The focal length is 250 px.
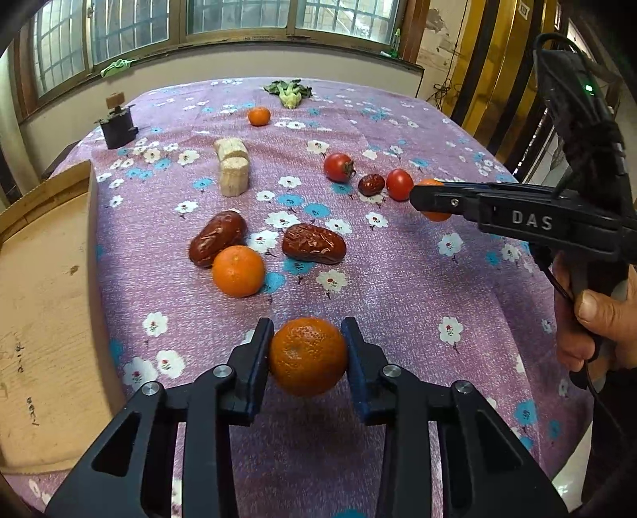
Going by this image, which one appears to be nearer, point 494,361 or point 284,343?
point 284,343

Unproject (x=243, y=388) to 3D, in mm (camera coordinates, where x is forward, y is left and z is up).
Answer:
(73, 21, -43)

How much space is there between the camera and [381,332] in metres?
0.15

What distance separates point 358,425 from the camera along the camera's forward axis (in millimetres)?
113

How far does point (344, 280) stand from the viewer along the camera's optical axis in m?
0.17

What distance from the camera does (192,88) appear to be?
18.87 inches

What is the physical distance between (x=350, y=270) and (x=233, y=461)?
0.481 feet

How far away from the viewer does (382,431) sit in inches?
4.36

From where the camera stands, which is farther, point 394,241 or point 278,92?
point 278,92

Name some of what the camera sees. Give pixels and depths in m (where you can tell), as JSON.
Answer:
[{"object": "shallow cardboard tray", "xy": [43, 303]}, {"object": "small dark pot", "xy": [117, 128], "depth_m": 0.255}, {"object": "orange", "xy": [307, 356], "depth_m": 0.094}]

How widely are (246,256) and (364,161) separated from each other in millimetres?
191

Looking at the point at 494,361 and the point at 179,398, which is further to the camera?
the point at 494,361

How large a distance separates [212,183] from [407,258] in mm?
198

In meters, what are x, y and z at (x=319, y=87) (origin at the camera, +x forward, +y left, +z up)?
(0.516, -0.033, 0.446)

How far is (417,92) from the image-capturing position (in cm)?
112.6

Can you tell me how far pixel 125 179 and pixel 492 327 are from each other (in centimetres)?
40.6

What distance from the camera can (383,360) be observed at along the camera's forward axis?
0.09 meters

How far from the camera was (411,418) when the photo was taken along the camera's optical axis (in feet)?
0.18
